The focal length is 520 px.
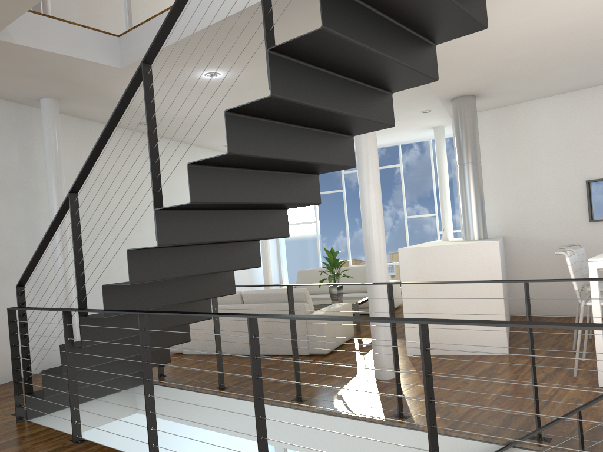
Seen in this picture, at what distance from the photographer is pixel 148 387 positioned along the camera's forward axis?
7.74ft

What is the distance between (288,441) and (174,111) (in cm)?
358

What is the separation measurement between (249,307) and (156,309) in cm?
149

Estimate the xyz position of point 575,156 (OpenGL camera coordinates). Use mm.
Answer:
(2675, 814, -5095)

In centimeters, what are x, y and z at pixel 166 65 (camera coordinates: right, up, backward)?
(-104, 134, -402)

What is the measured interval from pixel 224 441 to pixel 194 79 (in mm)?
4968

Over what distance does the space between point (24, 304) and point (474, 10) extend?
9.89 feet

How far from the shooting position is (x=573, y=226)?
16.9ft

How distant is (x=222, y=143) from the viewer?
7.23 m

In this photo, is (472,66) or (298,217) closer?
(472,66)

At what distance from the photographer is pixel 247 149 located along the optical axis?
2108 mm

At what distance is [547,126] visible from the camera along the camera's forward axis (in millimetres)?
5240

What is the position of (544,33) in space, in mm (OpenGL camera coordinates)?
(1606, 1362, -3451)

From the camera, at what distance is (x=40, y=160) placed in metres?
4.82

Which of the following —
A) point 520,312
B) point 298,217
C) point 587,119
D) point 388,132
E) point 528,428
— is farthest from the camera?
point 298,217

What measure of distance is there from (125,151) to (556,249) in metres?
4.72

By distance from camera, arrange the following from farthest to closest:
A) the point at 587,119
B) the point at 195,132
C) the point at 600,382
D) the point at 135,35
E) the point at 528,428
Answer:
the point at 195,132 → the point at 587,119 → the point at 135,35 → the point at 600,382 → the point at 528,428

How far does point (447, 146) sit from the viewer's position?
826cm

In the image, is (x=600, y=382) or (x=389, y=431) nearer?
(x=389, y=431)

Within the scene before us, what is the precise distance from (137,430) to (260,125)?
15.0 ft

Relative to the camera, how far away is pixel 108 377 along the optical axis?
3417 millimetres

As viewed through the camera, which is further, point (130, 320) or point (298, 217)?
point (298, 217)

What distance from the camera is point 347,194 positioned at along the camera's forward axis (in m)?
8.91
